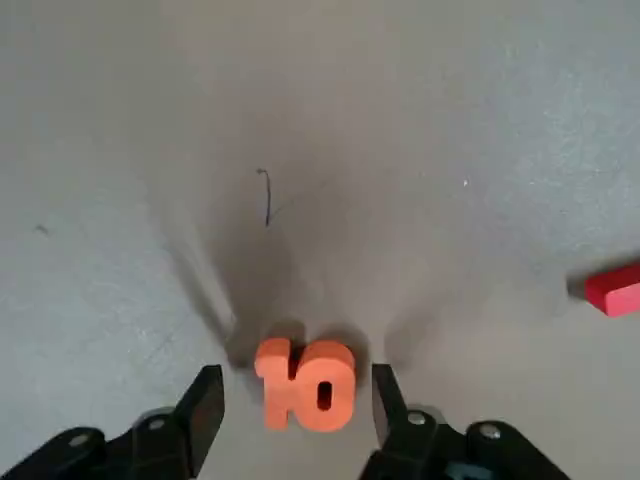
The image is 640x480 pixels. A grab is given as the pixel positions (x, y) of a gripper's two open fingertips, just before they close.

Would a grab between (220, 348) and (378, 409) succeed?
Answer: Yes

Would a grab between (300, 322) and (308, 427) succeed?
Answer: Yes

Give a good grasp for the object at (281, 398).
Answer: [[234, 378], [380, 377]]

